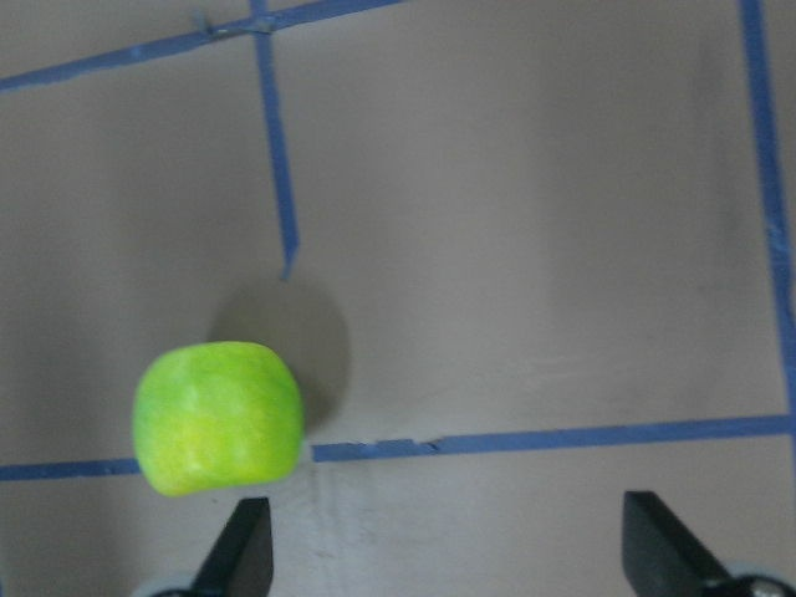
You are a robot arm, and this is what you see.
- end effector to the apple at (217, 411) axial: 10.4 cm
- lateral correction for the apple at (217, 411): 9.6 cm to the left
